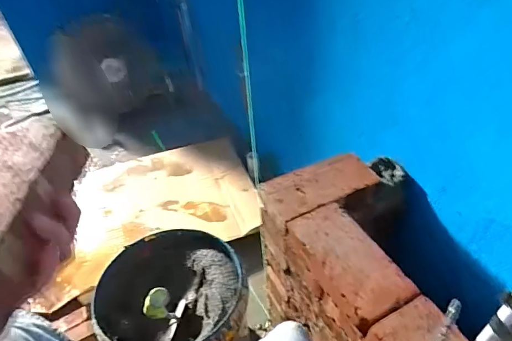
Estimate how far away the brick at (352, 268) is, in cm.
65.3
